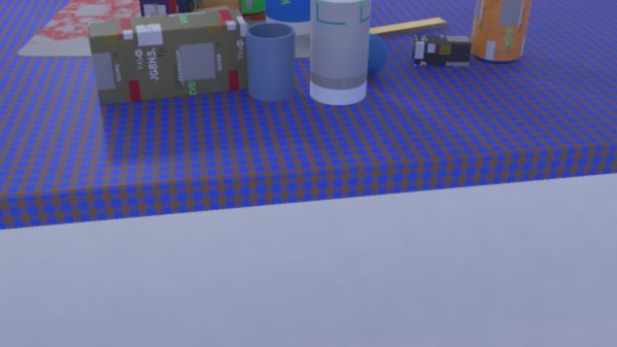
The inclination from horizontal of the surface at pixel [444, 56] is 90°.
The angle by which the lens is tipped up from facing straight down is 58°.
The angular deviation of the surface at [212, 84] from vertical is 0°.
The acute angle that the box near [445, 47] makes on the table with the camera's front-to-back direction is 88°.
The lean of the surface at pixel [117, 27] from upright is 90°.
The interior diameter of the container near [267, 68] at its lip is 40 millimetres.
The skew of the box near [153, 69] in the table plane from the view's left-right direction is 16°.
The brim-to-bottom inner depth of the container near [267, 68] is 51 millimetres.
